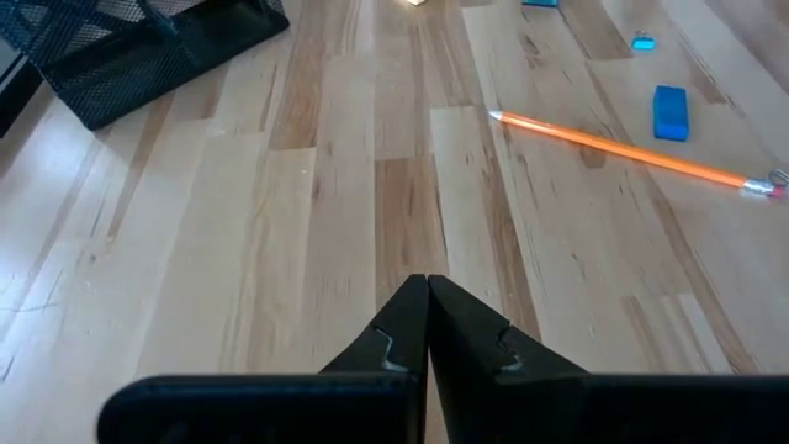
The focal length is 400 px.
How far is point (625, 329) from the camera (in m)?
0.21
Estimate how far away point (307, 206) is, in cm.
27.7
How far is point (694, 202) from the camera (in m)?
0.26
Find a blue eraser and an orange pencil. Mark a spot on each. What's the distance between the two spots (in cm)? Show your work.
Blue eraser: pixel (670, 104), depth: about 29.2 cm
Orange pencil: pixel (762, 186), depth: about 25.3 cm
Gap across the image: about 7.2 cm
Depth gap = 29.2 - 25.3 = 3.9 cm
Straight-line distance = sqrt(gap across the image^2 + depth gap^2) = sqrt(7.2^2 + 3.9^2) = 8.2 cm
